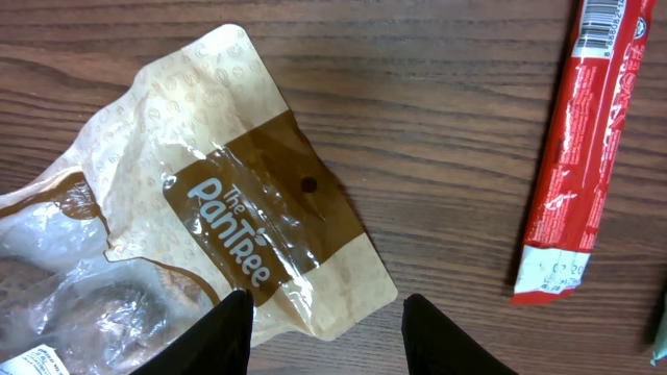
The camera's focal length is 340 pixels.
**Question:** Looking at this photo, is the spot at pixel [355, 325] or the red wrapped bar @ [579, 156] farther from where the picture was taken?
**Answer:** The spot at pixel [355, 325].

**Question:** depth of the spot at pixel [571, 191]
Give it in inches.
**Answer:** 5.7 inches.

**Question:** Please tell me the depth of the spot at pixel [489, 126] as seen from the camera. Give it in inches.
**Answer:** 5.9 inches.

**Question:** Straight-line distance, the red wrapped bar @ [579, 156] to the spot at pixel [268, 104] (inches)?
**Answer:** 5.4 inches.

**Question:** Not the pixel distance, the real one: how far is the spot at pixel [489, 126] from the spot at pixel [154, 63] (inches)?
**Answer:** 6.0 inches.

